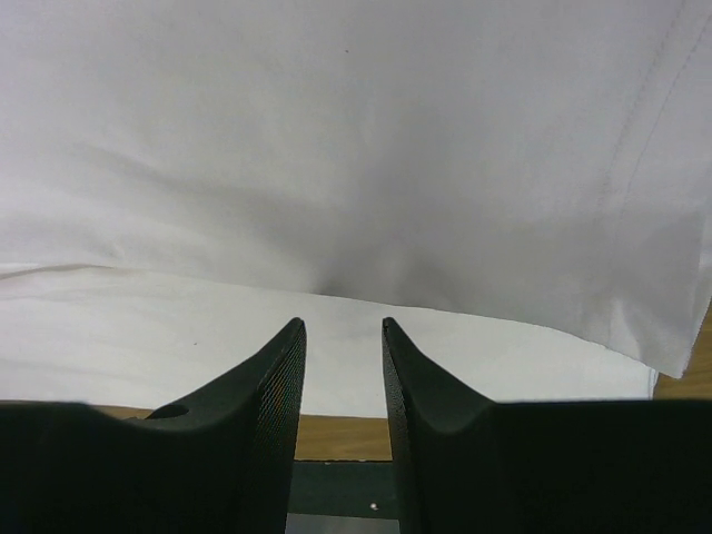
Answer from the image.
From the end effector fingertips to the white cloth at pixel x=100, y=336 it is 6 inches.
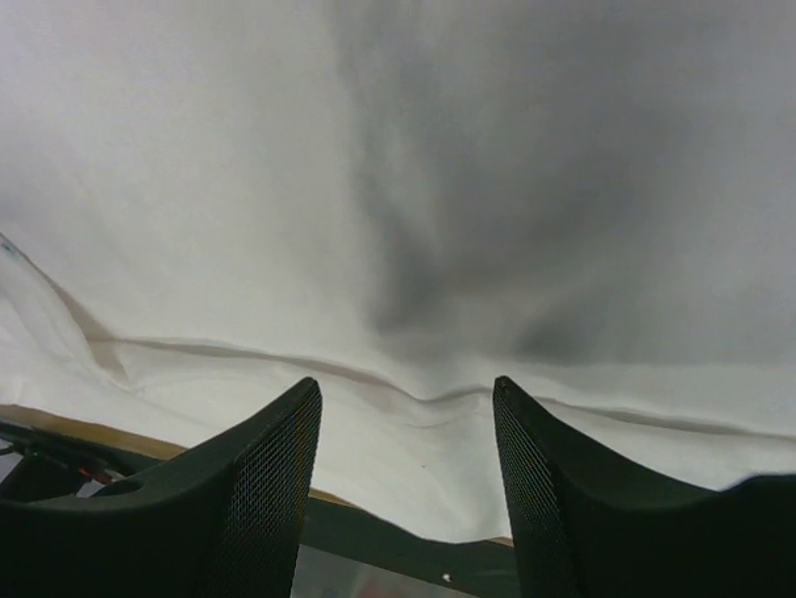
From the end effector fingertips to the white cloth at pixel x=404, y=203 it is 2 inches.
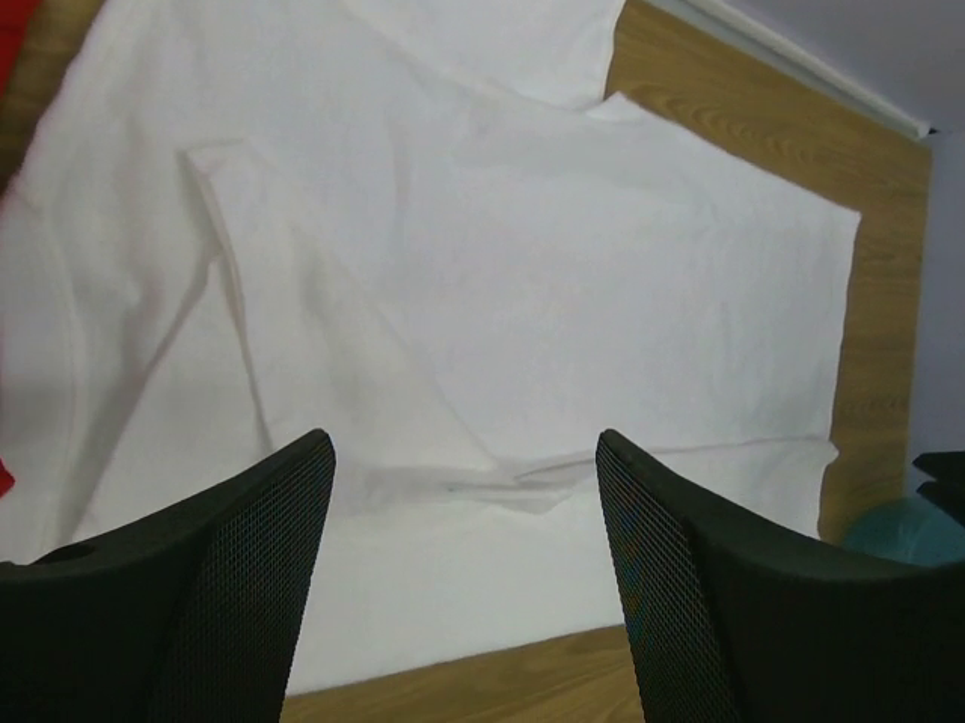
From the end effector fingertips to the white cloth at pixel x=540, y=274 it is 9 inches.
